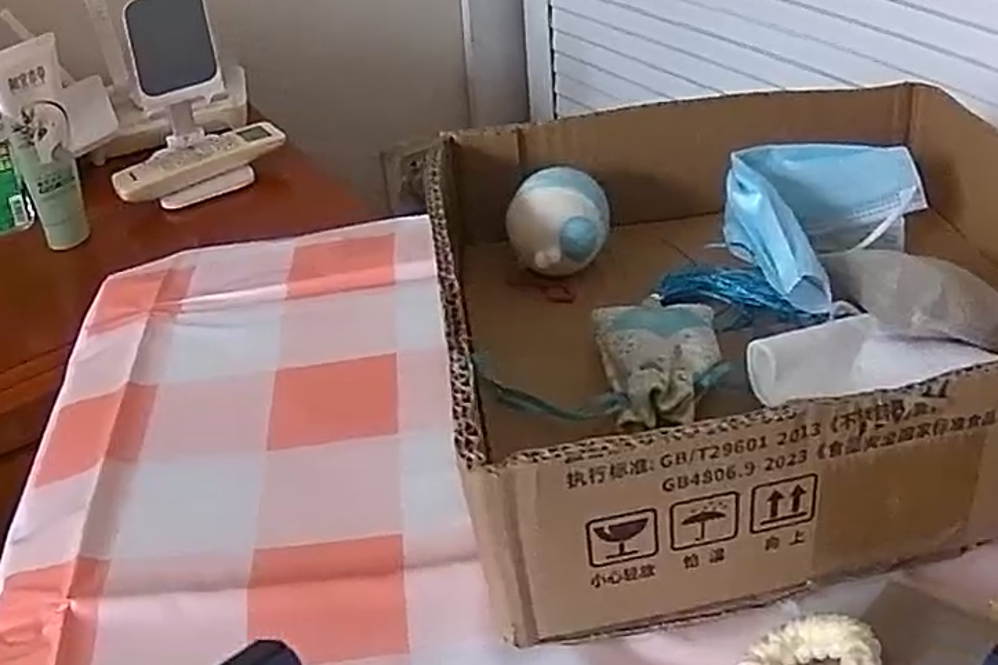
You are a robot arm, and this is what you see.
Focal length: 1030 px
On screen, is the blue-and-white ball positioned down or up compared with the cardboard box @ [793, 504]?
up
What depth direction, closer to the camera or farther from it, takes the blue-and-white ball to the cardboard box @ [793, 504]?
closer
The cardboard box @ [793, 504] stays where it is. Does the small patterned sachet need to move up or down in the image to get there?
down
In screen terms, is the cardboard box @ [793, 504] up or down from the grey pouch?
down
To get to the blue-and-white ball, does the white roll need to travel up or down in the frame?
up
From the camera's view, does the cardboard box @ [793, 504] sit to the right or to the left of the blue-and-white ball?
right
